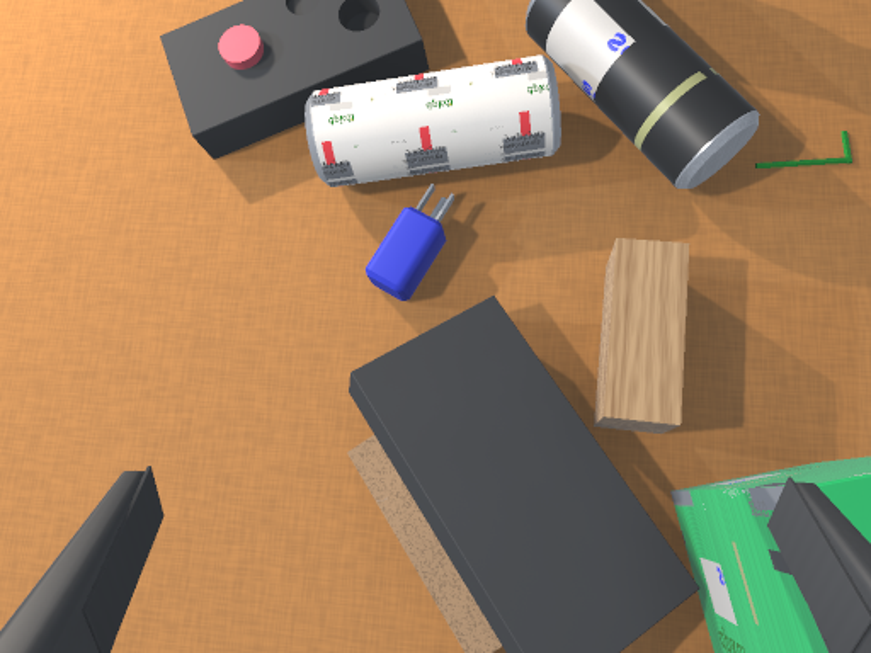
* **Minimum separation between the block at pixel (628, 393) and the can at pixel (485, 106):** 65mm
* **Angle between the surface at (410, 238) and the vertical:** 90°
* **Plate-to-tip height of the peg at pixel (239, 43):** 7mm
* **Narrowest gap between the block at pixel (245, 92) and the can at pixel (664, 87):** 59mm
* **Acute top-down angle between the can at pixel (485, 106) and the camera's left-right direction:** 6°
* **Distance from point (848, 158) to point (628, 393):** 191mm
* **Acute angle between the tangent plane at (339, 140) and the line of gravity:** 57°
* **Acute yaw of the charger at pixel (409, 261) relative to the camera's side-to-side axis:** 59°
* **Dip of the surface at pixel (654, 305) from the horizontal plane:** 0°
